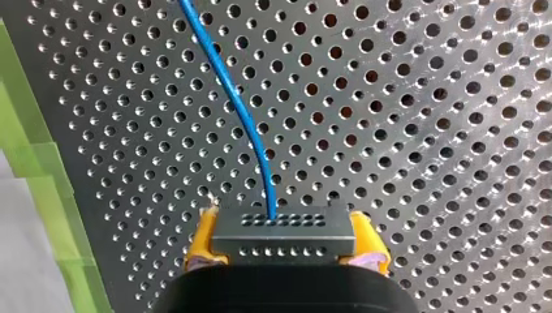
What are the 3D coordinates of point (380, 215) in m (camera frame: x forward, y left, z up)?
(0.290, -0.076, -0.036)

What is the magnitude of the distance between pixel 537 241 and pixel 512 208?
3.2 cm

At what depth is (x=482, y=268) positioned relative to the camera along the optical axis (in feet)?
0.951

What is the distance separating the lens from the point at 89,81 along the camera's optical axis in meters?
0.298

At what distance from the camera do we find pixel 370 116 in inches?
10.54

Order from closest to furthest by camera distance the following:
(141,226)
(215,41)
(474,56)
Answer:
1. (474,56)
2. (215,41)
3. (141,226)

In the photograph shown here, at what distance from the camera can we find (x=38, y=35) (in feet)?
0.955

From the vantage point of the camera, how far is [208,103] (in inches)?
11.23

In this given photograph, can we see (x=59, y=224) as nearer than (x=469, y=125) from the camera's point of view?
No

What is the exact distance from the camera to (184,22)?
0.274m

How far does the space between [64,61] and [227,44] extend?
0.127m

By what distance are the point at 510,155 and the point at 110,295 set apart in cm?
34.9

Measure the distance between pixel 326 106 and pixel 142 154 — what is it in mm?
149

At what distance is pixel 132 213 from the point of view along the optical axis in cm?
33.0

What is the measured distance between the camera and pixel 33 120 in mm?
316

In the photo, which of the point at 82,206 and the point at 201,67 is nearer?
the point at 201,67

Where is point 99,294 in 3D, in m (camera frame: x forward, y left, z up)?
(0.365, 0.165, -0.117)
